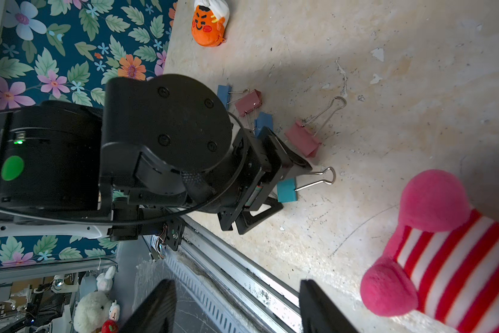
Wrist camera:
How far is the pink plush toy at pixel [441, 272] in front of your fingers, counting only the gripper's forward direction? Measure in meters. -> 0.034 m in the pointing direction.
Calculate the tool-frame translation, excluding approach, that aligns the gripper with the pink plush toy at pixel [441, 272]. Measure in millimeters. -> The sideways and vertical offset from the gripper's axis to the pink plush toy at pixel [441, 272] is 141 mm to the right and 29 mm down.
